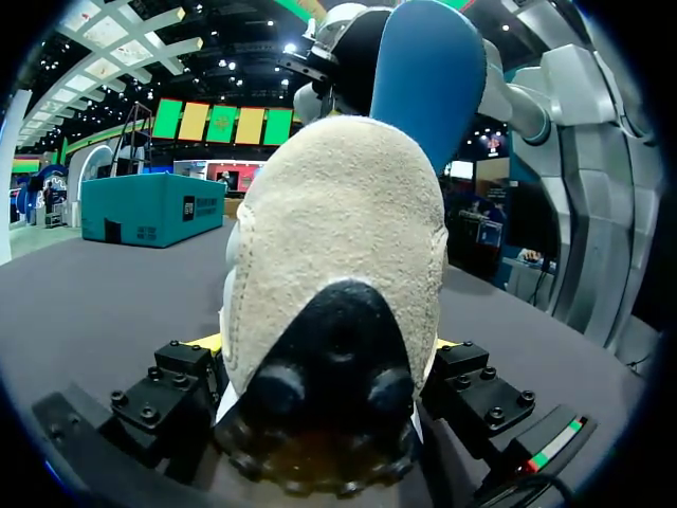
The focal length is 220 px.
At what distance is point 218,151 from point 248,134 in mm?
783

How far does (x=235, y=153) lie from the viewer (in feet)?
14.269

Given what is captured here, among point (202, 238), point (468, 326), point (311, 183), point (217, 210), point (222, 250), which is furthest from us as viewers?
point (217, 210)

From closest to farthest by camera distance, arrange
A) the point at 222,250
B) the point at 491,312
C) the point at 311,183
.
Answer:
the point at 311,183
the point at 491,312
the point at 222,250

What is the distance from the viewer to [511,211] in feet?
2.949

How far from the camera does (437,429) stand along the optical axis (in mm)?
74

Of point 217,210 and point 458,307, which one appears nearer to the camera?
point 458,307

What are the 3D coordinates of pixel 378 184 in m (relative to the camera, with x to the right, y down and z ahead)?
(0.013, -0.018, 0.057)

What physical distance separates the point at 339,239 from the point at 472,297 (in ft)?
0.985

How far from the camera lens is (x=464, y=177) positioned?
12.480 ft

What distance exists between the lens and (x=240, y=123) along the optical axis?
4.198 m

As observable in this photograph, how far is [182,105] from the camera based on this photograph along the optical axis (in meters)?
3.626

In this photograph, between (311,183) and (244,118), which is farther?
(244,118)

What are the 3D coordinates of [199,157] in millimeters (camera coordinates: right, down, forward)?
(-3057, -2231, 4193)

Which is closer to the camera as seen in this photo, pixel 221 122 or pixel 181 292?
pixel 181 292

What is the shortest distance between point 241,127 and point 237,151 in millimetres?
603

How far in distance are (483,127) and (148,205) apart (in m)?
5.647

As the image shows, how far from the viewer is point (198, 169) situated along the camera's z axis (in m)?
4.245

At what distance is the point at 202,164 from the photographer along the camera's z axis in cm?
424.1

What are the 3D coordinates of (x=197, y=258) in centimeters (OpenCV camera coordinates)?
(-21.2, 0.8, 31.0)

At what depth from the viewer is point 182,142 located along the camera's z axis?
397.4cm

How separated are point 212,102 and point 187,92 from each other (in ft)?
2.460

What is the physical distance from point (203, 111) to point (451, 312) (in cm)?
597.7
